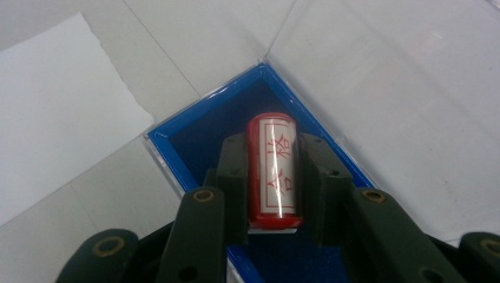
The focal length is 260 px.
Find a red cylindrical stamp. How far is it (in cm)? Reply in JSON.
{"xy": [275, 214], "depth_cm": 8.2}
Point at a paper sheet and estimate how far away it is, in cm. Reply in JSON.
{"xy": [73, 116], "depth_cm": 15.9}
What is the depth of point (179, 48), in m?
0.178
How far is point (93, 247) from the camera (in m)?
0.056
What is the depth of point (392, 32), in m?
0.192
